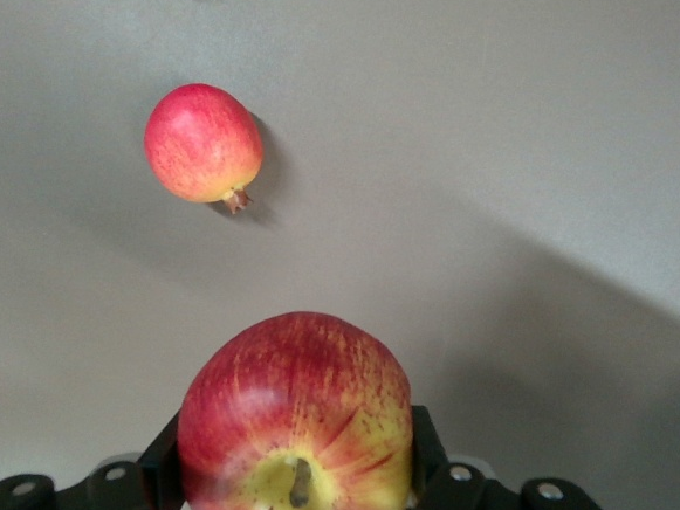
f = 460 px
> Pick the nearer of the streaked apple at (295,432) and the point at (679,440).
The streaked apple at (295,432) is closer to the camera.
> How far is the point at (665,105) from where the picture was taken? I need it in cm.
Maybe 32.9 centimeters.
> How far does the point at (26,96) lie from the point of view of this shot? I need it in cm.
I'd estimate 35.1 centimeters.
> Find the distance between the point at (668,208) and the camera. I need it in cm.
The camera is 34.1 centimeters from the point at (668,208).
> Which is nearest the camera out of the point at (281,331) and the point at (178,303)?
Going with the point at (281,331).
> Work out how far the point at (622,319) is from the camera's viewpoint. I need it in cm.
Close to 35.5 centimeters.
